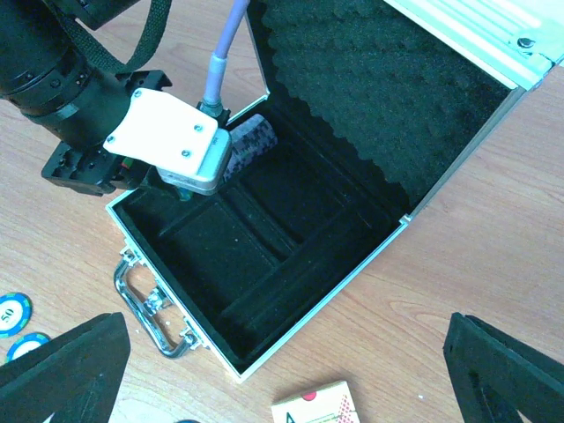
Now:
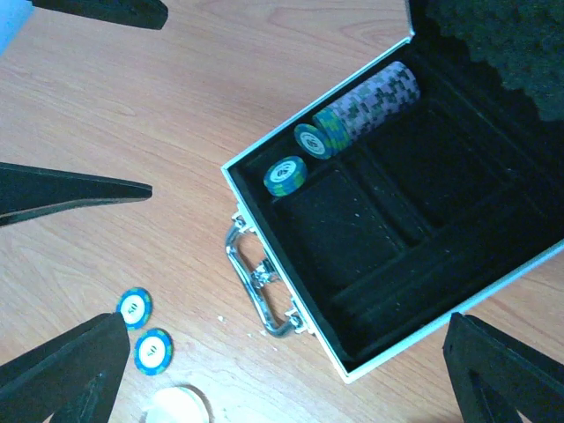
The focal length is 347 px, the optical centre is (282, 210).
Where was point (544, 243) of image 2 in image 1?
[372, 245]
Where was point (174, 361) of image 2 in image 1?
hidden
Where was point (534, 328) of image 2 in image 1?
[366, 308]
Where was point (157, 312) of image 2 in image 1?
[37, 316]
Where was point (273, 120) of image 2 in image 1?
hidden
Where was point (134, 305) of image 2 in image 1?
[9, 310]
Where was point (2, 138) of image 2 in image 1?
out of view
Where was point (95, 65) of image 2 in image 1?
out of view
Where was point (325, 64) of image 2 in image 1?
hidden
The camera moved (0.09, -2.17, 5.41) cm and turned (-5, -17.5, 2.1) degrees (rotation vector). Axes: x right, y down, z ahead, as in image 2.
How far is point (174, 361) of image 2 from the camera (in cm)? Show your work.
Match in image 1: hidden, so can't triangulate
Depth ≈ 30.7 cm
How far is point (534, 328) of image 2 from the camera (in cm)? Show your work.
Match in image 1: (366, 308)
Lens distortion: small
Without the rotation = (366, 308) rotated by (5, 17.5, -2.1) degrees = (492, 281)
Shift in y = 281 - 328 = -47 px
Pixels from centre = 281 - 210 = 71 px
Depth = (focal length · move down - pixels from centre · move ahead) / shift = (347 · (-2.17) - 71 · 5.41) / (-47) = (-752.99 - 384.11) / (-47) = -1137.1 / (-47) = 24.2 cm
